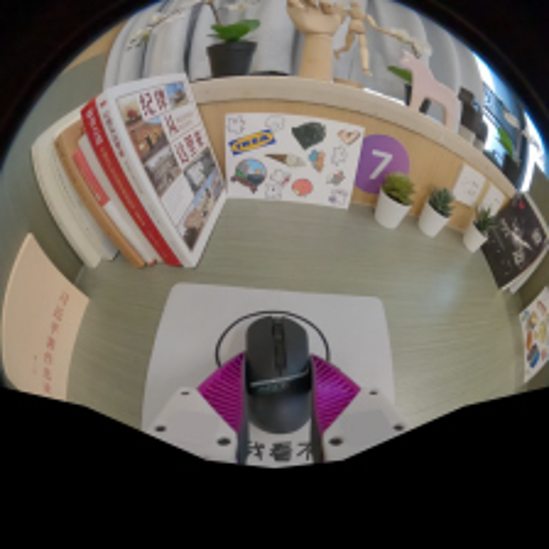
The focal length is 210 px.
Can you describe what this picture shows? A fisheye view looks down on a desk where a gripper is around an object on a pale mat, with books, small potted plants and a sheet of stickers behind it and decorations on a shelf above.
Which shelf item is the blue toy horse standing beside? The toy horse on the shelf is pink, not blue, and it stands near a small potted plant.
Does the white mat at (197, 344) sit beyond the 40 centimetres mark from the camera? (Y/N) N
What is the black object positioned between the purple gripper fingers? A computer mouse
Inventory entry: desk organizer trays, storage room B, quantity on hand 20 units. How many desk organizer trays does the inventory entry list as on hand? The entry lists 20 units on hand.
